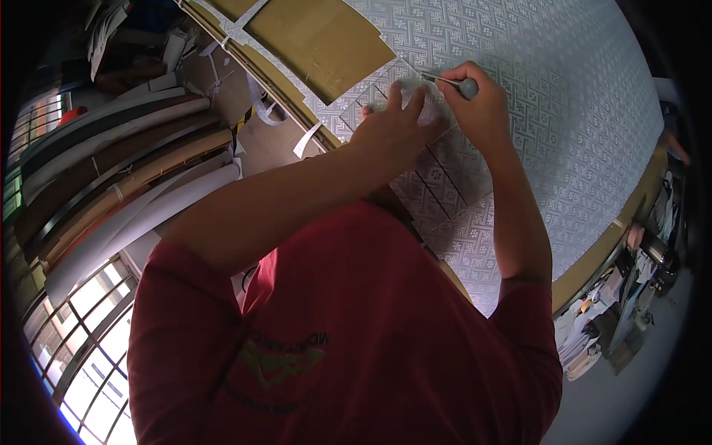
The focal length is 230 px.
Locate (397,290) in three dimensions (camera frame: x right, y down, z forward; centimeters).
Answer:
(4.6, 7.5, 22.0)

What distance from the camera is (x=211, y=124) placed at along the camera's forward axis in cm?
122.4

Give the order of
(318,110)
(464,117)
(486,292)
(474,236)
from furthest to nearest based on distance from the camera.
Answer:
1. (486,292)
2. (474,236)
3. (318,110)
4. (464,117)

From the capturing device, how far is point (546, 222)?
0.350m

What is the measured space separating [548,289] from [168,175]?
4.699ft

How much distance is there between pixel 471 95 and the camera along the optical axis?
21.6 centimetres

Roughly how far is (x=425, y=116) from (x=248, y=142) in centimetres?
128.5

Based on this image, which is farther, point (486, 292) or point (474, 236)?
point (486, 292)

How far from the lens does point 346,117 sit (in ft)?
1.099

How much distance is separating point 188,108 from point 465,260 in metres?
1.848

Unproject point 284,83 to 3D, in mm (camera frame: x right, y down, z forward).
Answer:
(-116, -227, 328)

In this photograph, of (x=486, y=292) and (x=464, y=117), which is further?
(x=486, y=292)

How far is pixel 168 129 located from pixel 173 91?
0.309 meters

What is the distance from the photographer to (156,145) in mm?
1263

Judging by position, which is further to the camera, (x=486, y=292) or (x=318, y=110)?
(x=486, y=292)

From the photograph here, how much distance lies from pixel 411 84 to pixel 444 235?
26.8 cm

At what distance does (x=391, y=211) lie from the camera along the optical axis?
0.386 meters

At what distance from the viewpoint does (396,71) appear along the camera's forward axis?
0.970ft

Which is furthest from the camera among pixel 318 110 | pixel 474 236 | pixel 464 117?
pixel 474 236

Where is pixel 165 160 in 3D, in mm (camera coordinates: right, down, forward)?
(-1030, -310, 914)

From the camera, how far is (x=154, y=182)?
80.8 centimetres

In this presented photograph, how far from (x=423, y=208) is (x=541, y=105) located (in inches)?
12.26

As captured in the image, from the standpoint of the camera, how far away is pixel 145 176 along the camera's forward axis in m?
0.788
